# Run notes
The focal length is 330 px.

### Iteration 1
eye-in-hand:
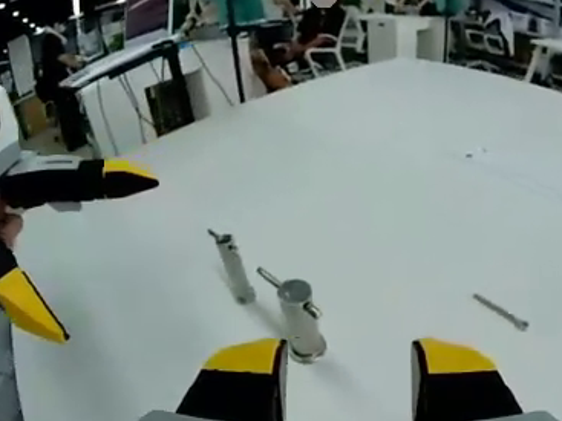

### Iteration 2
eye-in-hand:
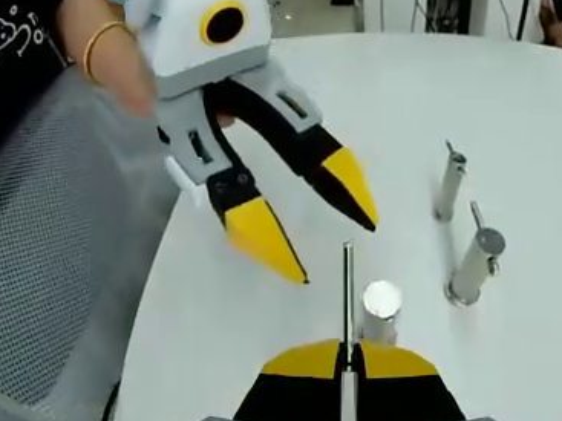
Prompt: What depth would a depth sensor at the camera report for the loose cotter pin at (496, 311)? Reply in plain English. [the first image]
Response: The camera is 19.7cm from the loose cotter pin at (496, 311).

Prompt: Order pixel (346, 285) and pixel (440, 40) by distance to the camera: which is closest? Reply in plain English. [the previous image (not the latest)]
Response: Pixel (346, 285) is in front.

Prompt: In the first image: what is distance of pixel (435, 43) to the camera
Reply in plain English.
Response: 324.5cm.

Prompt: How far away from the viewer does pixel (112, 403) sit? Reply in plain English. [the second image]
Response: It's about 18.7cm away.

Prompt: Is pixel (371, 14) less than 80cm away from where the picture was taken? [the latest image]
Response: no

